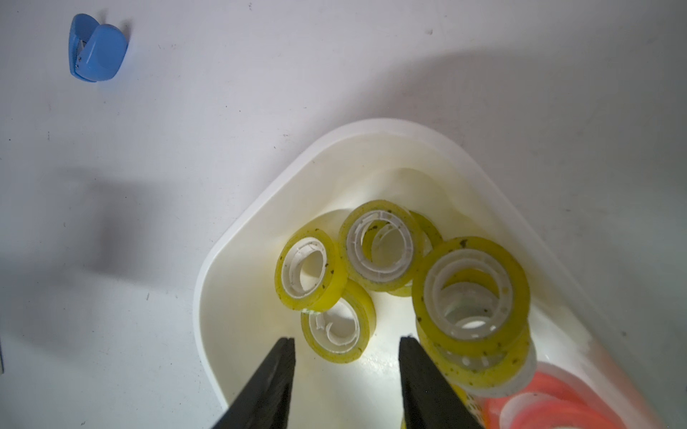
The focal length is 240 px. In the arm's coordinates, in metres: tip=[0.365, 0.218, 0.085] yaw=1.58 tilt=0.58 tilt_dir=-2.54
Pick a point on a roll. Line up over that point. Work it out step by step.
Roll: at (383, 279)
Spot straight below the gripper: (382, 292)
Offset right in the picture ≈ 0.007 m
Offset up in the picture ≈ 0.017 m
Picture right, in the arm's axes = (cos(yaw), sin(yaw)) = (cos(1.58), sin(1.58)) = (-0.009, 1.000)
Picture up, in the arm's axes = (-sin(yaw), cos(yaw)) = (-1.000, -0.009)
Move = offset right × picture right + offset up × picture up = 0.007 × (-0.009, 1.000) + 0.017 × (-1.000, -0.009) = (-0.017, 0.007) m
New position = tip + move = (0.365, 0.218) + (-0.017, 0.007) = (0.348, 0.225) m
Length of the move = √((-0.017)² + 0.007²) = 0.018 m
Already lined up (within 0.02 m)? 0.018 < 0.02, so yes
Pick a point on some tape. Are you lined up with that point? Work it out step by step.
Tape: at (308, 242)
Spot straight below the gripper: (382, 292)
Offset right in the picture ≈ -0.047 m
Offset up in the picture ≈ 0.031 m
Picture right, in the arm's axes = (cos(yaw), sin(yaw)) = (cos(1.58), sin(1.58)) = (-0.009, 1.000)
Picture up, in the arm's axes = (-sin(yaw), cos(yaw)) = (-1.000, -0.009)
Move = offset right × picture right + offset up × picture up = -0.047 × (-0.009, 1.000) + 0.031 × (-1.000, -0.009) = (-0.031, -0.047) m
New position = tip + move = (0.365, 0.218) + (-0.031, -0.047) = (0.334, 0.171) m
Length of the move = √((-0.031)² + (-0.047)²) = 0.056 m
Lined up (within 0.02 m)? 0.056 ≥ 0.02, so no
